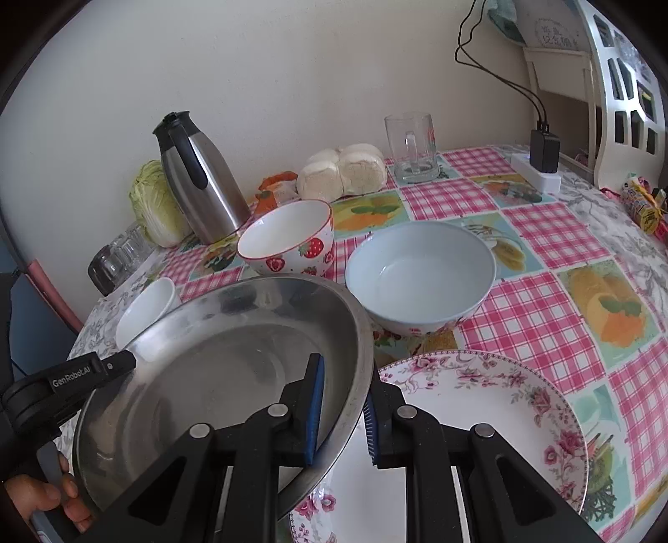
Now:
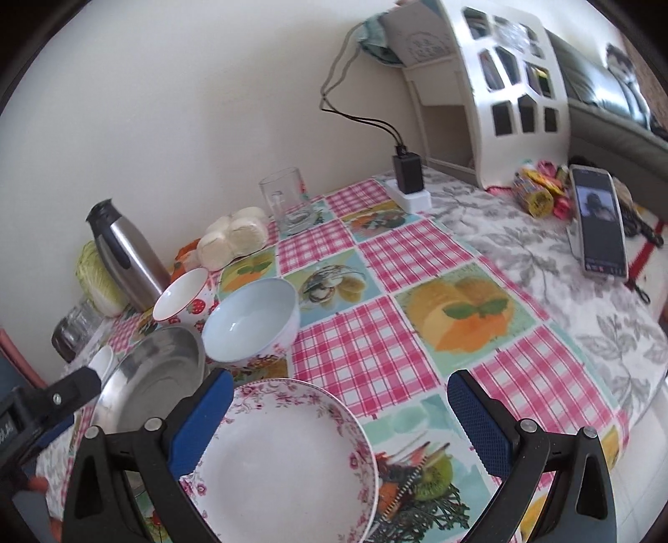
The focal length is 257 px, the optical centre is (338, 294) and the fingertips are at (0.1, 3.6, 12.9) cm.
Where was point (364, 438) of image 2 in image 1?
[578, 428]
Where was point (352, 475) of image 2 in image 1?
[548, 471]
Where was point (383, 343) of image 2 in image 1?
[557, 323]
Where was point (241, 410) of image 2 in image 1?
[403, 389]
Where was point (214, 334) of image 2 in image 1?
[360, 279]
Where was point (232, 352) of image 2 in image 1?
[390, 307]
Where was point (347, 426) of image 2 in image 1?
[553, 415]
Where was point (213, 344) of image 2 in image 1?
[362, 293]
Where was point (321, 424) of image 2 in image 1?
[513, 412]
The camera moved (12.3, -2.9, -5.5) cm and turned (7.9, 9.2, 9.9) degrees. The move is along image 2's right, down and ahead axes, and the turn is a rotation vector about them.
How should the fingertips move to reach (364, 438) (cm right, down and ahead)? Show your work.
In image 1: (578, 428)
Lens distortion: too large to triangulate
Depth ≈ 15.1 cm
Right of the camera ≈ 1.7 cm
Down from the camera ≈ 9.5 cm
From the fingertips = (right, down, depth) - fingertips = (1.7, 9.5, 15.1) - (0.1, 3.6, 12.9) = (1.6, 5.9, 2.2) cm
Between the fingers? no
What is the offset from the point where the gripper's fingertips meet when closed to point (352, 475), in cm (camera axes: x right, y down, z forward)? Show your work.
In image 1: (548, 471)
Lens distortion: too large to triangulate
Depth ≈ 15.1 cm
Right of the camera ≈ 1.0 cm
Down from the camera ≈ 13.0 cm
From the fingertips = (right, down, depth) - fingertips = (1.0, 13.0, 15.1) - (0.1, 3.6, 12.9) = (0.9, 9.4, 2.2) cm
Between the fingers? no
